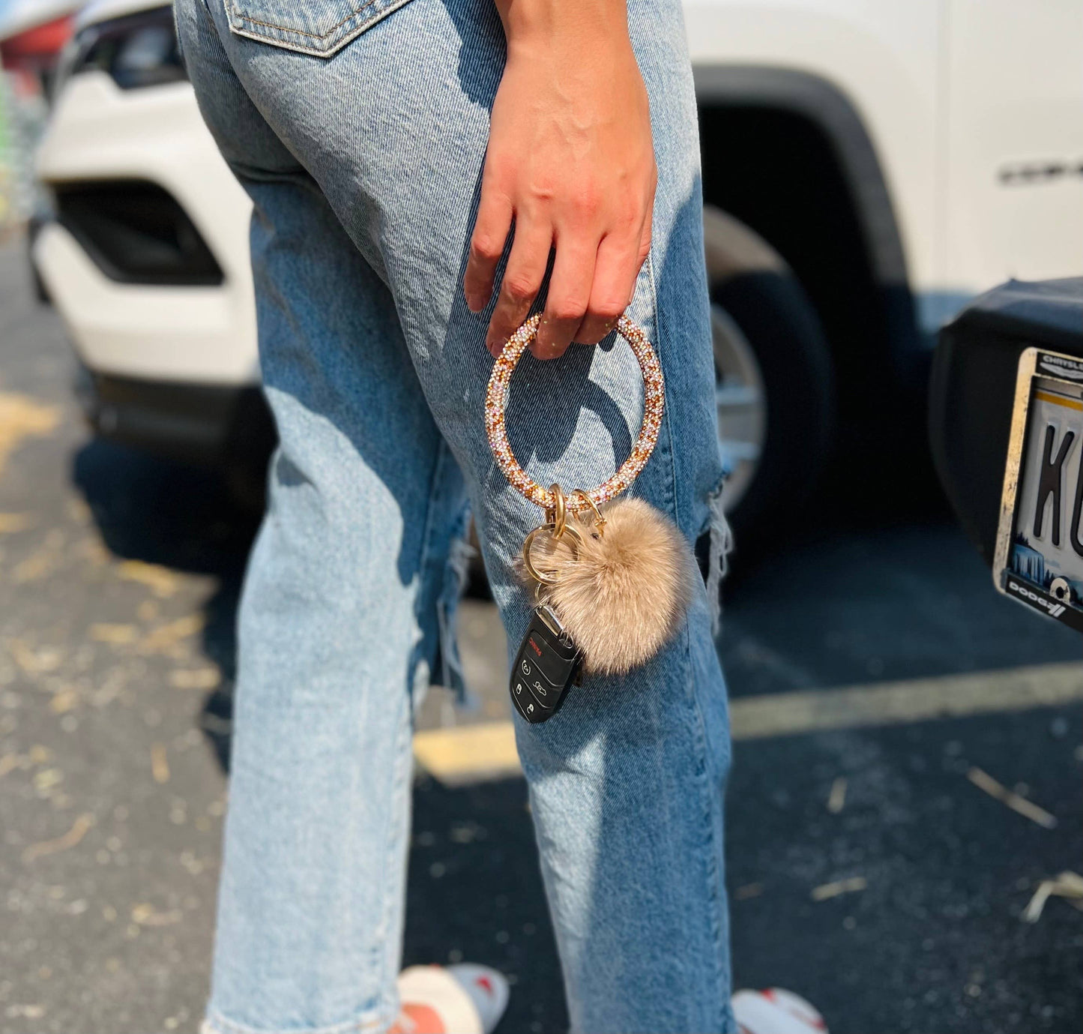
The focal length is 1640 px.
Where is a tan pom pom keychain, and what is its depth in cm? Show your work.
Pixel: (593, 552)
Opposite edges: (593, 673), (618, 322)
Span in pixels = √((618 - 593)² + (673 - 322)²) = 352 px
Actual span ≈ 17.0 cm
Depth = focal length × actual span / span in pixels = 1640 × 17.0 / 352 = 79.2 cm
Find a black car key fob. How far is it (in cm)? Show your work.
Pixel: (544, 666)
Opposite edges: (534, 724), (552, 609)
Span in pixels = √((552 - 534)² + (724 - 609)²) = 116 px
Actual span ≈ 5.7 cm
Depth = focal length × actual span / span in pixels = 1640 × 5.7 / 116 = 80.6 cm
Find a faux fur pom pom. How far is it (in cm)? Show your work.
Pixel: (620, 585)
Opposite edges: (602, 674), (635, 499)
Span in pixels = √((635 - 602)² + (674 - 499)²) = 178 px
Actual span ≈ 8.6 cm
Depth = focal length × actual span / span in pixels = 1640 × 8.6 / 178 = 79.2 cm
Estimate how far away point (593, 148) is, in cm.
72.6
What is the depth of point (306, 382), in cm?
92.0
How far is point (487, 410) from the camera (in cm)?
78.4
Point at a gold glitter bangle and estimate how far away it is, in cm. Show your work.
Pixel: (637, 451)
Opposite edges: (487, 433), (663, 403)
Span in pixels = √((663 - 487)² + (433 - 403)²) = 179 px
Actual span ≈ 8.6 cm
Depth = focal length × actual span / span in pixels = 1640 × 8.6 / 179 = 78.8 cm
